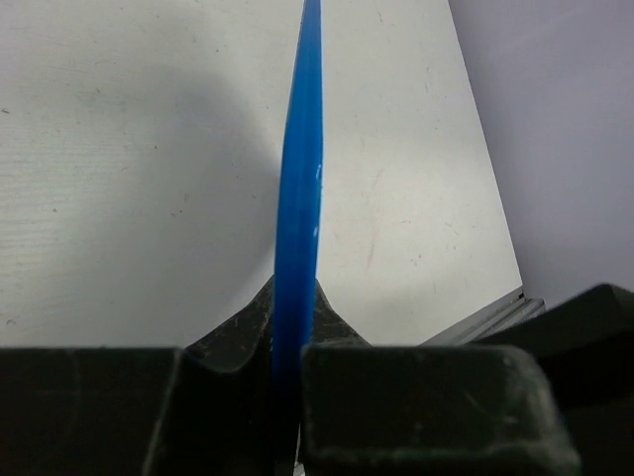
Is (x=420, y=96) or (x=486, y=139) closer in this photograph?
(x=420, y=96)

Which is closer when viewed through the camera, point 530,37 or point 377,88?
point 377,88

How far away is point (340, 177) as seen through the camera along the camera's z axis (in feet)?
1.47

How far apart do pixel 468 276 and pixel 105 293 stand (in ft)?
1.69

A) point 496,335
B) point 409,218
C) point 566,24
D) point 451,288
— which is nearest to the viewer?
point 496,335

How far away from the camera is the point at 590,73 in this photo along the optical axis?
668 millimetres

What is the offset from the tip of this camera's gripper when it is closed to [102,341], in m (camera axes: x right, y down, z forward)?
(-0.131, 0.049, 0.105)

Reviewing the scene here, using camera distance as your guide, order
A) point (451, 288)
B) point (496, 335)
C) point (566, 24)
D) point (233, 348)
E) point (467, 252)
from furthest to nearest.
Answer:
point (566, 24)
point (467, 252)
point (451, 288)
point (496, 335)
point (233, 348)

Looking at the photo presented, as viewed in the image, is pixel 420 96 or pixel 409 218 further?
pixel 420 96

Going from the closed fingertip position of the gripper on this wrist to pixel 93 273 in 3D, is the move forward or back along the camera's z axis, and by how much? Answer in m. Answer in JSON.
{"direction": "forward", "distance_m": 0.109}

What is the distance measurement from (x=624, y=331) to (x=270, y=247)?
0.28 metres

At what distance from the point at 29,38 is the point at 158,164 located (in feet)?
0.37

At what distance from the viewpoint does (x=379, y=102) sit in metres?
0.53

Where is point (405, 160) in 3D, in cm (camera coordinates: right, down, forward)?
(13.6, -11.5, 54.9)

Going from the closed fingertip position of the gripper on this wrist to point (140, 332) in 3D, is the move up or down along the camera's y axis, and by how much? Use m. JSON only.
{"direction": "down", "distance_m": 0.047}

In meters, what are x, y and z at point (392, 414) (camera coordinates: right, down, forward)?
(0.007, 0.013, 0.030)

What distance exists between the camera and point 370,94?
1.712 ft

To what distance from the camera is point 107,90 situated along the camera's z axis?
28.8 cm

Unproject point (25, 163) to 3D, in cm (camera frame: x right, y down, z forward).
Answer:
(-18.1, -5.0, 24.4)

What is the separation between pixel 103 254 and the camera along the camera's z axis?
0.27 metres

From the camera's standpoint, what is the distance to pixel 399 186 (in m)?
0.52

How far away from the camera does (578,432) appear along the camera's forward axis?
0.12 m

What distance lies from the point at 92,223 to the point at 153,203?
4.5 centimetres

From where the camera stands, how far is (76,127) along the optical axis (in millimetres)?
269

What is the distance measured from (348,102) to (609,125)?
499 millimetres

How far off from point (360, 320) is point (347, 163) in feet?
0.60

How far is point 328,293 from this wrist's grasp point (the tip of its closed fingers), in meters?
0.25
